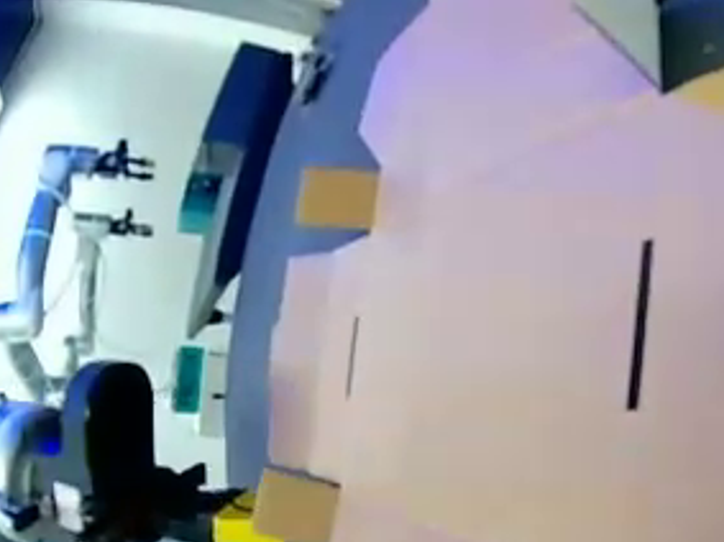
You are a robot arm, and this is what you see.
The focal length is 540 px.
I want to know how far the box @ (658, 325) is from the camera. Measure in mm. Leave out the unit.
112
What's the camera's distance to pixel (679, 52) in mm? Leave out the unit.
131
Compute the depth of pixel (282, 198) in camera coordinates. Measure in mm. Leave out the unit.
627
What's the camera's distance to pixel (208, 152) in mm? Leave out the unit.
1448
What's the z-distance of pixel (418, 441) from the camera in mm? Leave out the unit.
207
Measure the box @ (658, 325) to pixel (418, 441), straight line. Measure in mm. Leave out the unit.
120
